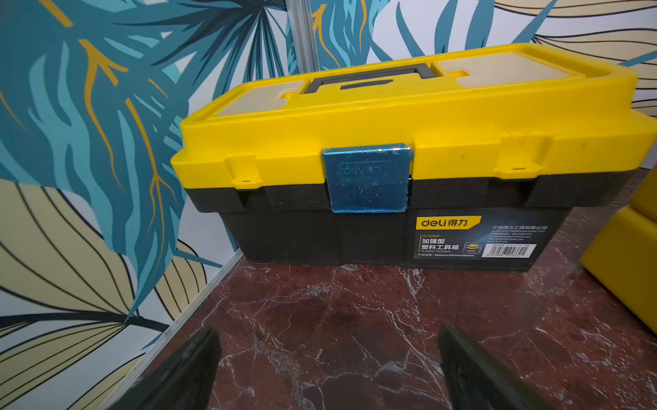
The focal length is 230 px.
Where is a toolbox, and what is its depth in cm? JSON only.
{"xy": [432, 161], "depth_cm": 16.4}
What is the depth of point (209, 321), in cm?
25.7
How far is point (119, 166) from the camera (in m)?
0.235
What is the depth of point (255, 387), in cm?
20.4
